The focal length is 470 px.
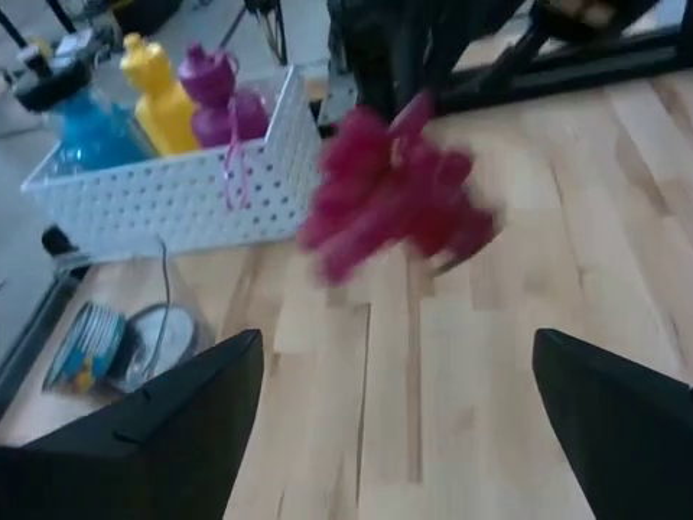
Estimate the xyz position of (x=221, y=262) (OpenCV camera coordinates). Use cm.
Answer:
(-13.6, 0.2, 51.5)

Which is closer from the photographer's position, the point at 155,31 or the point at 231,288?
the point at 231,288

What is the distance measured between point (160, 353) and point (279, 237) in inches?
6.76

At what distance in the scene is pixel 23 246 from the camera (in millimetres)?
2391

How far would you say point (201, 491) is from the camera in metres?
0.07

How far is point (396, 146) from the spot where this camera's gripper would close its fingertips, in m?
0.12

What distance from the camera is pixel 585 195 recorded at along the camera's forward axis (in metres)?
0.43

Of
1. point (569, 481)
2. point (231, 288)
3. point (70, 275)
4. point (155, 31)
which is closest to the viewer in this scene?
point (569, 481)

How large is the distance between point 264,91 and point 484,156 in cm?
25.3

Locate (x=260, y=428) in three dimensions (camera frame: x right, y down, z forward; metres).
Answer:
(-0.067, 0.132, 0.368)

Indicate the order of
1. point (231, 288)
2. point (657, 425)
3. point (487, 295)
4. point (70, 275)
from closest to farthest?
point (657, 425) → point (487, 295) → point (231, 288) → point (70, 275)

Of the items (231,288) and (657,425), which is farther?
(231,288)

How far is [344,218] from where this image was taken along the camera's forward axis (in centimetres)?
20.3

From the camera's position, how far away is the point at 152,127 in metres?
0.50

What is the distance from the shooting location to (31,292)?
1.798ft

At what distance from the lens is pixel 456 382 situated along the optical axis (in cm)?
34.6

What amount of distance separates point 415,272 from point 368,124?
243 mm

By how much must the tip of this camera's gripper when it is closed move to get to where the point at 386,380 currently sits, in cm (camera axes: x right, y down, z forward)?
(1.8, 7.4, 25.5)

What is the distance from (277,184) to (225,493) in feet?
1.28

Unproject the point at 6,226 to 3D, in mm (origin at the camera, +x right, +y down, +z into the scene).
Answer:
(-1857, -185, 2576)

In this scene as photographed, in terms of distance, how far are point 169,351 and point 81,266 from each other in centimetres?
24.8

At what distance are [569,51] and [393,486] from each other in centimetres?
54.0

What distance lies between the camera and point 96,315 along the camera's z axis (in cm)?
40.8

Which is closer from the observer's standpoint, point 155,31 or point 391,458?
point 391,458

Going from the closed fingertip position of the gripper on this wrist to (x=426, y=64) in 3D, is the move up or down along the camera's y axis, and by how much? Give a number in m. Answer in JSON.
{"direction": "up", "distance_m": 0.104}

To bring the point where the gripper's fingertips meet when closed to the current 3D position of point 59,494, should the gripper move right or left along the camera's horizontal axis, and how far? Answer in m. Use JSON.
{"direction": "left", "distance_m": 0.040}

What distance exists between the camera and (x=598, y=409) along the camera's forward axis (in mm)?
80
